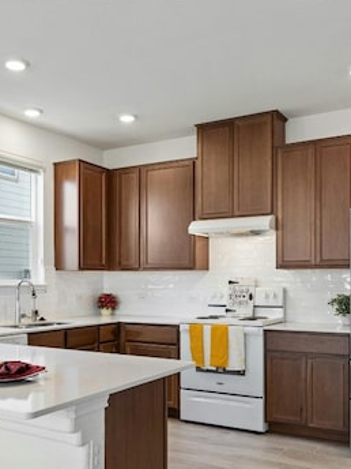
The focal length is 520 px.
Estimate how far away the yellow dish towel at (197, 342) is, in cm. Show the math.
Endpoints: (196, 323), (197, 367)
Real span ≈ 38.6 cm
Span in the image = √((197 - 196)² + (367 - 323)²) = 44 px
Depth = focal length · real span / span in the image = 520 · 38.6 / 44 = 456.2 cm
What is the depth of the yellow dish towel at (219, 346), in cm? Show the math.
Endpoints: (219, 323), (219, 369)
Real span ≈ 38.5 cm
Span in the image = 369 - 323 = 46 px
Depth = focal length · real span / span in the image = 520 · 38.5 / 46 = 435.2 cm
